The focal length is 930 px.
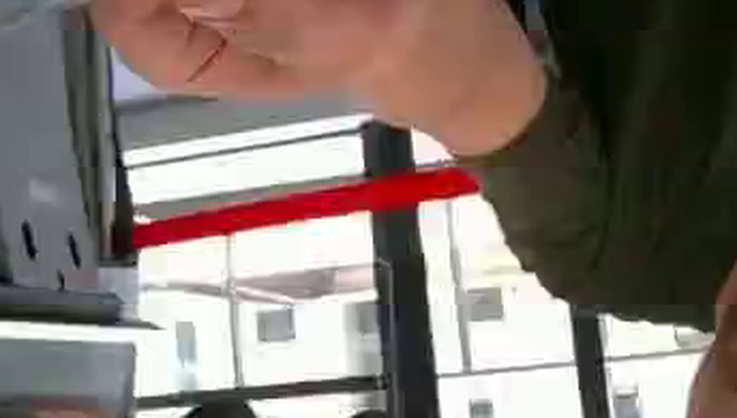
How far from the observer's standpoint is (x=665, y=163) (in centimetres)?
65.5

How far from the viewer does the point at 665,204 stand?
65.6cm

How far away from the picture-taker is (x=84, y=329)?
3.697ft

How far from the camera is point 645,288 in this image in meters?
0.674

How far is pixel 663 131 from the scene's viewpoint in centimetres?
65.8

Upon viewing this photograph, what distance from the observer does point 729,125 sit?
2.083 feet

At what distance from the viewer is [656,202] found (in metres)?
0.659

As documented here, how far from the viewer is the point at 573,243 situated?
2.223ft

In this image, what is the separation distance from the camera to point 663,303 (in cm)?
67.5
